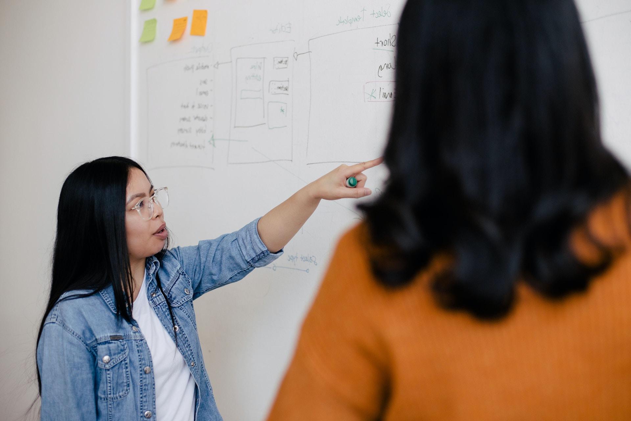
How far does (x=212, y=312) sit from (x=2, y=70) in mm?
1862

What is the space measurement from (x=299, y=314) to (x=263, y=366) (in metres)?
0.23

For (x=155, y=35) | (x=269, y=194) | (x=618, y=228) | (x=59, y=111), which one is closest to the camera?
(x=618, y=228)

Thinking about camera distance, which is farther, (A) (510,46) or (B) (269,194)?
(B) (269,194)

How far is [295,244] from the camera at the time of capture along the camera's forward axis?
1.42m

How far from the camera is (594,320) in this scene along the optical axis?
0.42 meters

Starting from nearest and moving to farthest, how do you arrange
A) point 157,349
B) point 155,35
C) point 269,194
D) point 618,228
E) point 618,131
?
point 618,228 → point 618,131 → point 157,349 → point 269,194 → point 155,35

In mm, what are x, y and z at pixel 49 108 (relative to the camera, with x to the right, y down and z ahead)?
(-1230, -471, 2238)

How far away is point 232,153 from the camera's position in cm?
157

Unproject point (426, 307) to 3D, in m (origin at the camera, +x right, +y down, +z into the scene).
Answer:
(0.10, 0.09, 0.44)

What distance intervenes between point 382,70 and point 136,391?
0.96m

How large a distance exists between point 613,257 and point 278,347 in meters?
1.18

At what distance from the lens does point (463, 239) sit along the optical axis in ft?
1.42

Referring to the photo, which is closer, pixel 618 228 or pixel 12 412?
pixel 618 228

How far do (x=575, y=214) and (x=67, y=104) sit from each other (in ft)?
7.30

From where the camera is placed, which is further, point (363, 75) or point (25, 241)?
point (25, 241)

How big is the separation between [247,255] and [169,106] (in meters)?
0.83

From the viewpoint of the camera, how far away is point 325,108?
1332 millimetres

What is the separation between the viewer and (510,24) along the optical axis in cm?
44

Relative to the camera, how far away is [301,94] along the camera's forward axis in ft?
4.53

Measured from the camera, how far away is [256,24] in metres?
1.49

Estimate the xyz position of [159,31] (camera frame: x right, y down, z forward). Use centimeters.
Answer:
(-58, -66, 178)

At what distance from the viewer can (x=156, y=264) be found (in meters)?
1.22
